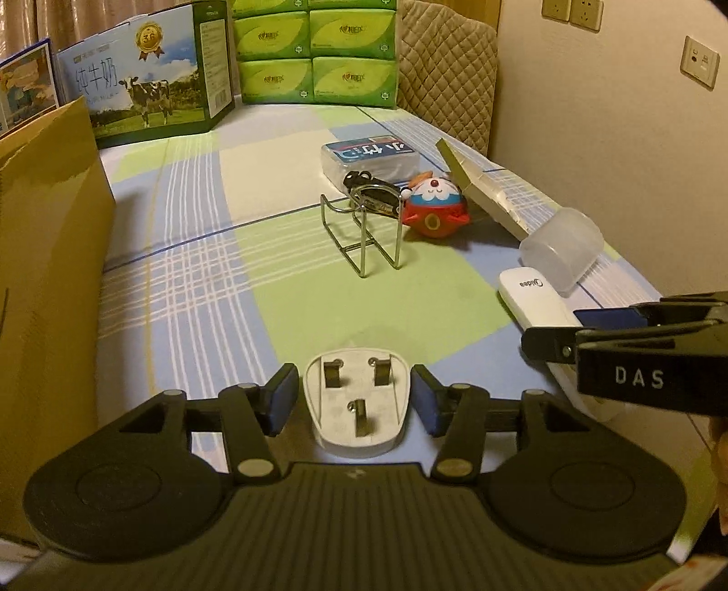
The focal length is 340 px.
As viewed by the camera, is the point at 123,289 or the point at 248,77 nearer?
the point at 123,289

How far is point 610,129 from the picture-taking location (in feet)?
1.777

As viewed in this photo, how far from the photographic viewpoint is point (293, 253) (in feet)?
0.794

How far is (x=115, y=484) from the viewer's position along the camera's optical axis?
4.5cm

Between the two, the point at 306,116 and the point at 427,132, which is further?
the point at 306,116

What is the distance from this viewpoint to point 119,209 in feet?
0.943

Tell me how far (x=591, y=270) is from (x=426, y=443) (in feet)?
0.698

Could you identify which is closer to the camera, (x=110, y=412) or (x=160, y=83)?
(x=110, y=412)

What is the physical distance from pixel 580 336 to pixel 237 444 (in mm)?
138

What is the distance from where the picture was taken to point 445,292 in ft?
0.721

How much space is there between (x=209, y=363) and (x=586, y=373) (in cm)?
18.6

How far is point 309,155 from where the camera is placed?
360 millimetres

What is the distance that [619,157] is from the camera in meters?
0.551

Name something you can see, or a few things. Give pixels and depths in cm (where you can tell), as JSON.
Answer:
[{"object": "tabletop", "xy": [182, 273], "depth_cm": 22.6}, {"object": "white three-pin plug adapter", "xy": [357, 409], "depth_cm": 13.7}, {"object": "tall brown cardboard box", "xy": [46, 273]}, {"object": "bent wire rack", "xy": [364, 227]}, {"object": "clear plastic box", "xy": [562, 248]}]

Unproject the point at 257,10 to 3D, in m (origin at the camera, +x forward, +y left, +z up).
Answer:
(0.381, 0.153, 0.433)

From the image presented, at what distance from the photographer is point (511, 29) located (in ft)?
2.101

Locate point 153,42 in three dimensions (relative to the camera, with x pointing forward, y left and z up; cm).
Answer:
(30.6, 27.4, 33.3)

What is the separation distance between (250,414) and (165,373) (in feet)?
0.388
